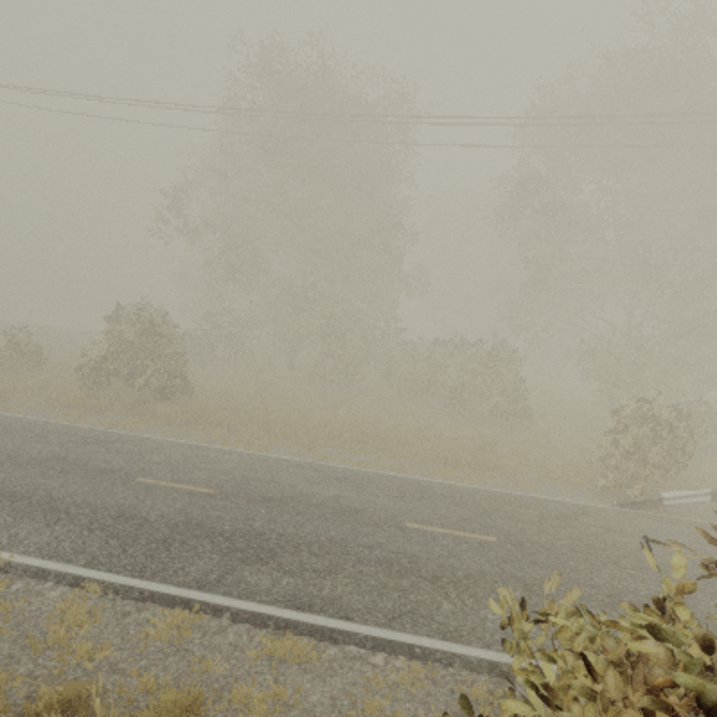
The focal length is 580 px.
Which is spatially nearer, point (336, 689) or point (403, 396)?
point (336, 689)

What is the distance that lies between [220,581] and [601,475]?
12073mm

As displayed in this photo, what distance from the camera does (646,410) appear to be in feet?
49.1

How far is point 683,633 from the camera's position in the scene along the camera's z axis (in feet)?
8.57

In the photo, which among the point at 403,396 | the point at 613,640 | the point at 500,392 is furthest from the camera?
the point at 403,396

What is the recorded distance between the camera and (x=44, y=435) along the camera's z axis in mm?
15046

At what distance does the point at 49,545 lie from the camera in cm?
917

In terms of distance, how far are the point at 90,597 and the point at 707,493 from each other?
43.9 ft

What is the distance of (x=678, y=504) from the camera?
13.7m

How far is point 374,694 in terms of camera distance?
657cm

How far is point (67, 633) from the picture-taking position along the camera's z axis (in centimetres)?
713

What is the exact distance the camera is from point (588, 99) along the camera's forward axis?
27184 millimetres

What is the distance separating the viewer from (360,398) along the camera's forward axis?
1008 inches

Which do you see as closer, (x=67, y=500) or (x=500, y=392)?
(x=67, y=500)

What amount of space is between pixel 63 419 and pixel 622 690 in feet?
59.0

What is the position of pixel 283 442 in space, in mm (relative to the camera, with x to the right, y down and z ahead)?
(-2257, 2579, 17173)

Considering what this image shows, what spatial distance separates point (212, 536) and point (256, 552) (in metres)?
0.95

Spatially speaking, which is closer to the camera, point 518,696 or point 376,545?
point 518,696

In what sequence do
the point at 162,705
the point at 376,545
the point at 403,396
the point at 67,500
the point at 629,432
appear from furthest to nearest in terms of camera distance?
the point at 403,396 > the point at 629,432 > the point at 67,500 > the point at 376,545 > the point at 162,705

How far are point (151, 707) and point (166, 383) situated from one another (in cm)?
1584

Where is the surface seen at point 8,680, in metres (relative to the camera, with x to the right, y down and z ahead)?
(-3.92, 3.62, 6.31)

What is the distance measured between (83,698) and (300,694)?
7.57 ft
